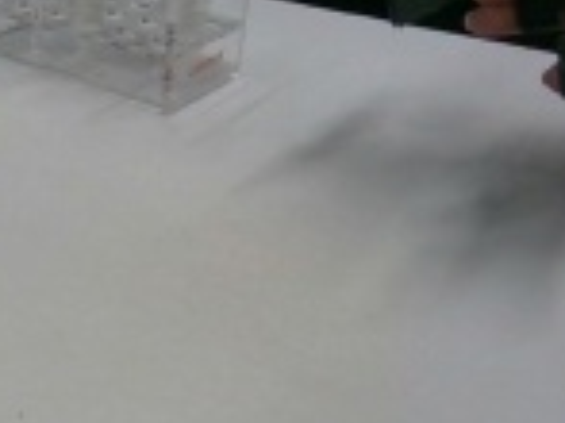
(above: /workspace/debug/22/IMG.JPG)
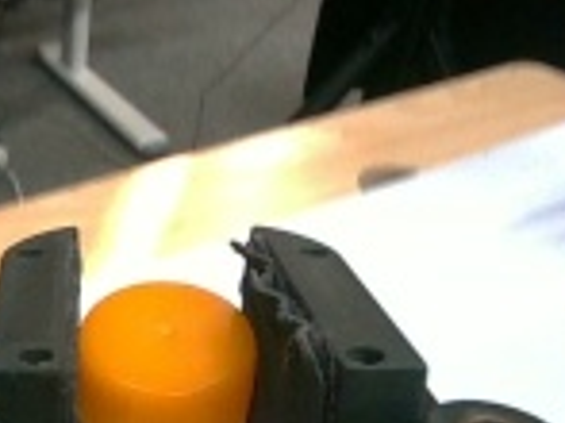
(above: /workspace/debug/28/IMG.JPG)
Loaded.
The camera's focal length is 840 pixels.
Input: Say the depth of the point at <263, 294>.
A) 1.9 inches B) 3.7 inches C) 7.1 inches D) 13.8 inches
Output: B) 3.7 inches
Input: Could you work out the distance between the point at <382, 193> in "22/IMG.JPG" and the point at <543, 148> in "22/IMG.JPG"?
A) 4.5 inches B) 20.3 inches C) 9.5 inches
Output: A) 4.5 inches
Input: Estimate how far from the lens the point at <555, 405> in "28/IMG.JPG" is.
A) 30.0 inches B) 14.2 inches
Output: B) 14.2 inches
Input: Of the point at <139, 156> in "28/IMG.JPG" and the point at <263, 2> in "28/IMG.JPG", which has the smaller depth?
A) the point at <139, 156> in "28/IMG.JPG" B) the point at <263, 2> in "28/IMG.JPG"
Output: A) the point at <139, 156> in "28/IMG.JPG"
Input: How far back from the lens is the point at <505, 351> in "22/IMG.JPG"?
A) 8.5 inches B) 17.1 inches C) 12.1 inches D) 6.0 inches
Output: C) 12.1 inches
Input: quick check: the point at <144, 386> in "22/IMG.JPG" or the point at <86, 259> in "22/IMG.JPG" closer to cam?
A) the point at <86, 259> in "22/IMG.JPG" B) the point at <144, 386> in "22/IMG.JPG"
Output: B) the point at <144, 386> in "22/IMG.JPG"
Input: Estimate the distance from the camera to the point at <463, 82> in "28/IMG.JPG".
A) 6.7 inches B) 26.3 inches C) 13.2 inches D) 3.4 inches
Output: B) 26.3 inches
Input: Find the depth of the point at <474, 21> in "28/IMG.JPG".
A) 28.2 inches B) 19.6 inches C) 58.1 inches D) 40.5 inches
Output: C) 58.1 inches
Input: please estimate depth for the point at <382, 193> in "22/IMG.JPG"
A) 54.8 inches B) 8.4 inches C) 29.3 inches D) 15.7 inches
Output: D) 15.7 inches
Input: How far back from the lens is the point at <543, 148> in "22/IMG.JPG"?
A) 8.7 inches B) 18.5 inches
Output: B) 18.5 inches
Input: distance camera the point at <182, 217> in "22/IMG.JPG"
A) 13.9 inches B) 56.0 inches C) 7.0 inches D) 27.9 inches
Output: A) 13.9 inches
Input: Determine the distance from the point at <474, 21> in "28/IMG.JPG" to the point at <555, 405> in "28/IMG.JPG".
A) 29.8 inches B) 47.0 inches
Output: B) 47.0 inches
